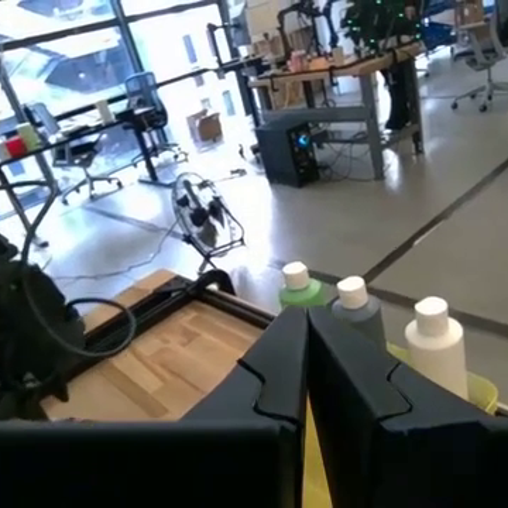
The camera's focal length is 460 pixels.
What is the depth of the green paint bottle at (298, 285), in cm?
54.5
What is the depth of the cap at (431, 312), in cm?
39.9
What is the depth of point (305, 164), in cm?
368.2
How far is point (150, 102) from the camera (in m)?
5.01
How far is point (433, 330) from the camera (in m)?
0.39
